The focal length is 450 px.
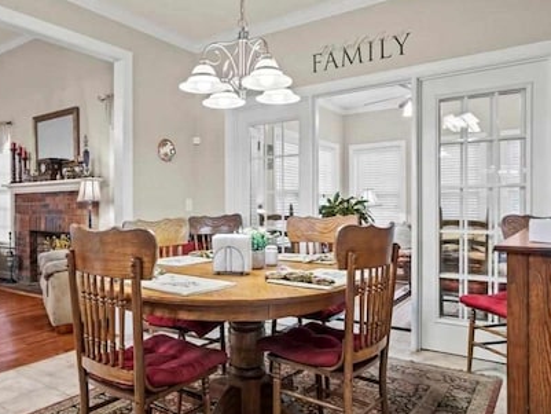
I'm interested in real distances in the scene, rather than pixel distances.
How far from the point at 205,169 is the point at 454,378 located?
2955 millimetres

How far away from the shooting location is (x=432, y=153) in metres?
3.55

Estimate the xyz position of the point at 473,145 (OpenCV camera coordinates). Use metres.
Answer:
(1.43, -0.45, 3.43)

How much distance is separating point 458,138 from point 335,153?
481 centimetres

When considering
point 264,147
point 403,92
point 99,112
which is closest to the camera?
point 264,147

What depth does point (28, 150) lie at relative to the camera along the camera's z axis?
20.1ft

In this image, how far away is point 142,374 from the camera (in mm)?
1518

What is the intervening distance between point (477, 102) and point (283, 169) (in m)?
1.71

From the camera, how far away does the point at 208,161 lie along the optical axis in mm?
4679

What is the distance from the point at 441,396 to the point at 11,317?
391cm

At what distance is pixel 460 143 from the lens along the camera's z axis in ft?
11.4

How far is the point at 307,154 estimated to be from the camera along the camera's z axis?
4.16m

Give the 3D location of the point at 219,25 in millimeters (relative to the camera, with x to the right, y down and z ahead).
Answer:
(-538, -1703, 4283)

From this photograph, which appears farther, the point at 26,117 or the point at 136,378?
the point at 26,117

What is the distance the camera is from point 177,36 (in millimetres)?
4424

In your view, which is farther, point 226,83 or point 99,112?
point 99,112

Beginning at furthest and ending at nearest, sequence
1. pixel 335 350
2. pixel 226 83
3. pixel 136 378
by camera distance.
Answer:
pixel 226 83
pixel 335 350
pixel 136 378

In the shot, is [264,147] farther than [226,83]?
Yes

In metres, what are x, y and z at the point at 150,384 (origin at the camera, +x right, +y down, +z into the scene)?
(-0.44, 0.63, 1.57)

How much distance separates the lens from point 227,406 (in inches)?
83.3

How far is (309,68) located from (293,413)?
2927 mm

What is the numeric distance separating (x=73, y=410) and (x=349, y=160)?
6.88m

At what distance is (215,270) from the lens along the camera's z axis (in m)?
2.19
